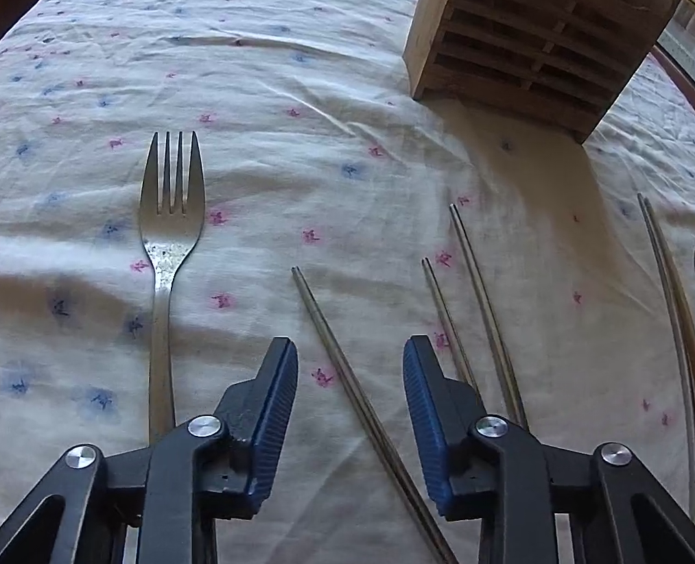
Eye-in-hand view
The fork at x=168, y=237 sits 15 centimeters from the camera.
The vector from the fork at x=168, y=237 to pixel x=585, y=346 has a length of 19 centimeters.
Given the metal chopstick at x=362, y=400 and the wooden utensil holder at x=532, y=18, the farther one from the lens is the wooden utensil holder.
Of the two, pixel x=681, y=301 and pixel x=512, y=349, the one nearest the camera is pixel x=512, y=349.
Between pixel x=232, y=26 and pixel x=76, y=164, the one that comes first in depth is pixel x=76, y=164.
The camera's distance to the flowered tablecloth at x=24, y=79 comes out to 18 centimeters.
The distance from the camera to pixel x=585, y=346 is 17 centimeters.
